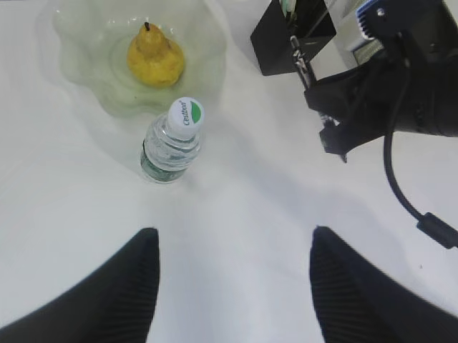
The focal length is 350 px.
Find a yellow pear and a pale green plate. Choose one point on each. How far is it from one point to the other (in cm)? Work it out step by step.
Yellow pear: at (154, 57), depth ≈ 44.4 cm
Pale green plate: at (96, 30), depth ≈ 48.2 cm
Gap in the image plane ≈ 9.9 cm
Depth gap = 48.2 - 44.4 = 3.8 cm
Distance = √(gap in the image plane² + depth gap²) = √(9.9² + 3.8²) = 10.6 cm
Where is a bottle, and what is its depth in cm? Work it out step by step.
Pixel: (172, 141)
Edge pixels: (152, 123), (195, 157)
Span in the image = √((195 - 152)² + (157 - 123)²) = 55 px
Physical span ≈ 5.6 cm
Distance = focal length · physical span / span in the image = 350 · 5.6 / 55 = 35.6 cm
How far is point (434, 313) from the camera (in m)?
0.072
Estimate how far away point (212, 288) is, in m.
0.451
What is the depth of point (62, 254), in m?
0.410
